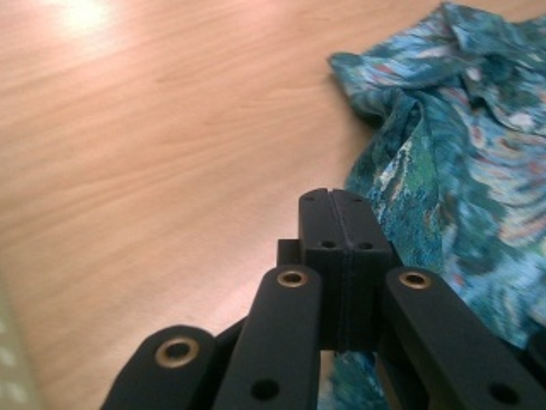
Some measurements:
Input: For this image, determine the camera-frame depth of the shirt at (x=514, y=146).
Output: Close to 22.4 cm.
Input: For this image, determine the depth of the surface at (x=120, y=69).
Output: Close to 27.4 cm.
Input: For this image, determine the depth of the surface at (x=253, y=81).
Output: Close to 26.8 cm.
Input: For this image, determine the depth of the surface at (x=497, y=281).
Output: Close to 17.6 cm.
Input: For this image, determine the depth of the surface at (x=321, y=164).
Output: Close to 22.6 cm.
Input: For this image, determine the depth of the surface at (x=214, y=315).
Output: Close to 17.6 cm.
